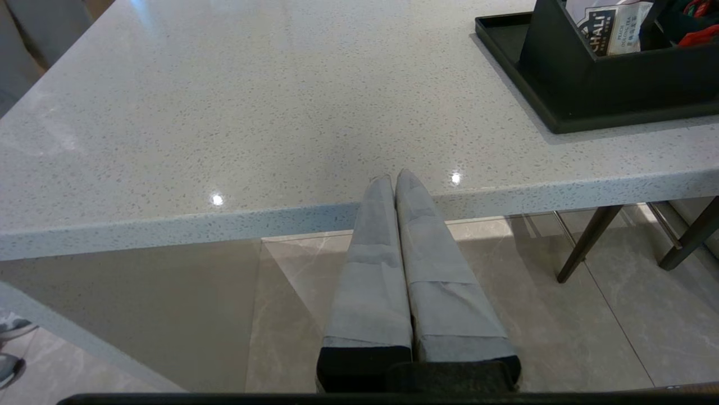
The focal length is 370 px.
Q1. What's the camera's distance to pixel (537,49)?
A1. 40.1 cm

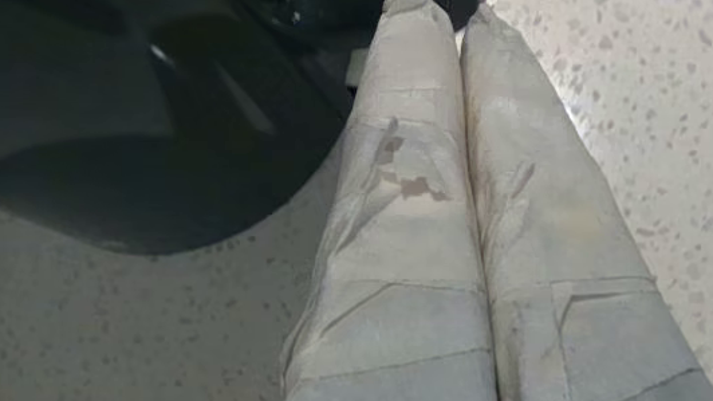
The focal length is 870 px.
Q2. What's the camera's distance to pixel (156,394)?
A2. 27.3 cm

